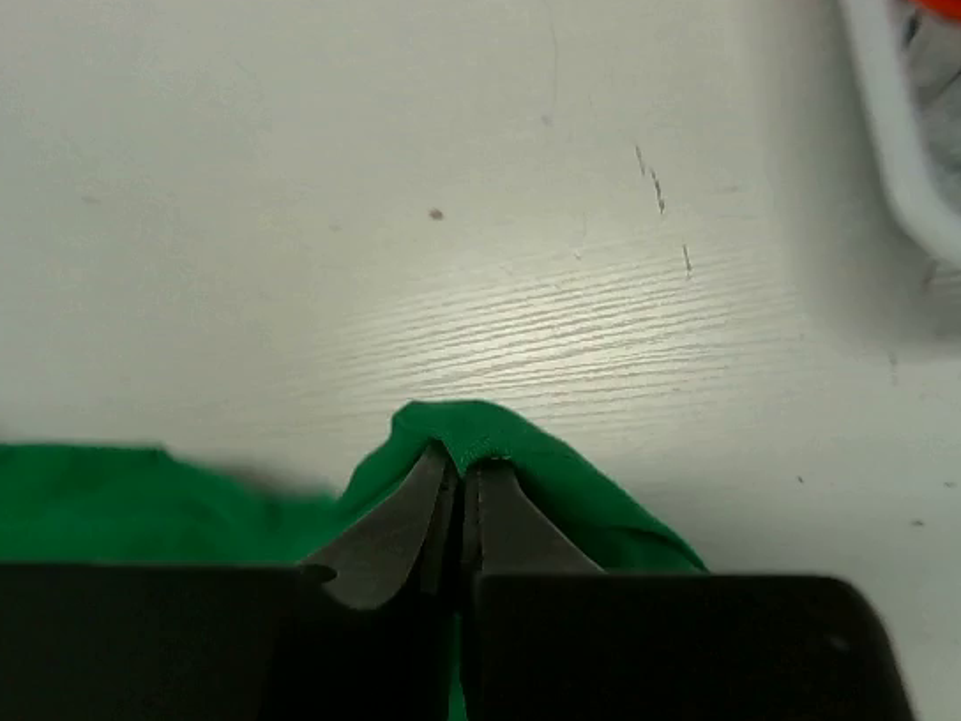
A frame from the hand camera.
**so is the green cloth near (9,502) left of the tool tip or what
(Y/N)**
Y

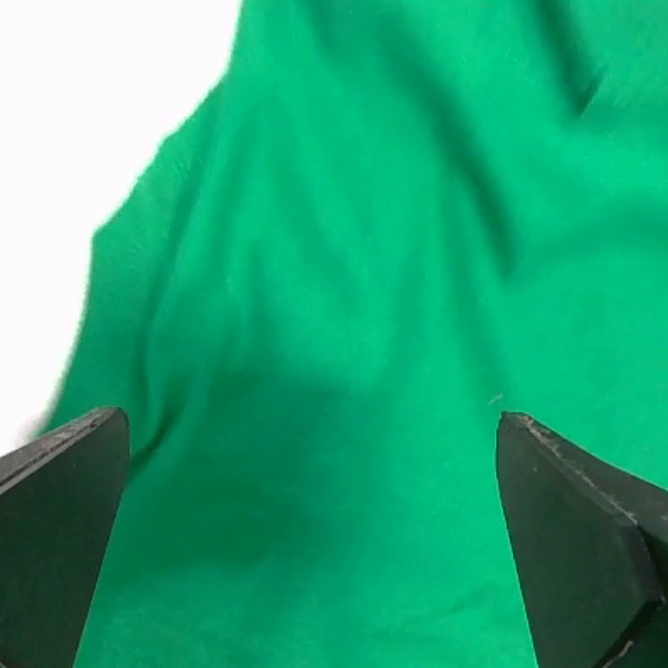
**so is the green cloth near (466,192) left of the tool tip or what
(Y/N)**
N

